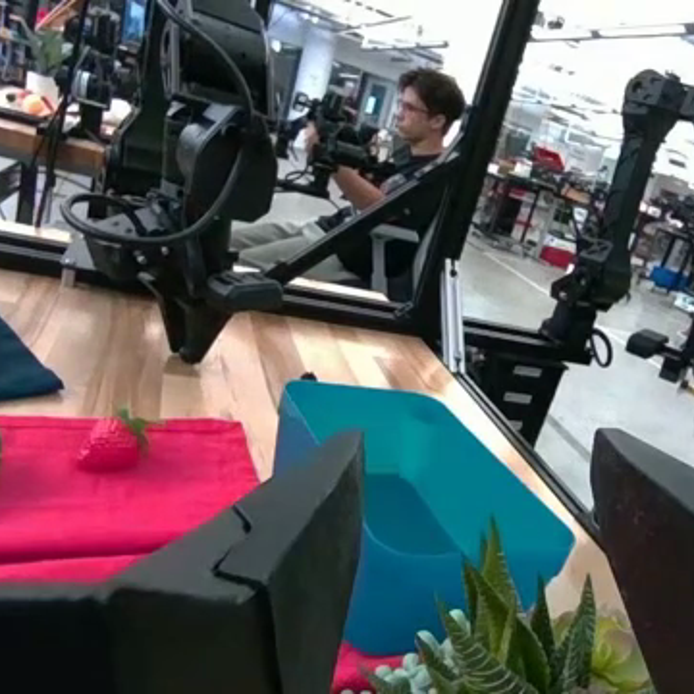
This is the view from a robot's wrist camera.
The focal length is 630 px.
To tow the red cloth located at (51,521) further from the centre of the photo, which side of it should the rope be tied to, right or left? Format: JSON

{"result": "left"}

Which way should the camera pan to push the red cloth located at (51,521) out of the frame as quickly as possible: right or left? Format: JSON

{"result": "right"}

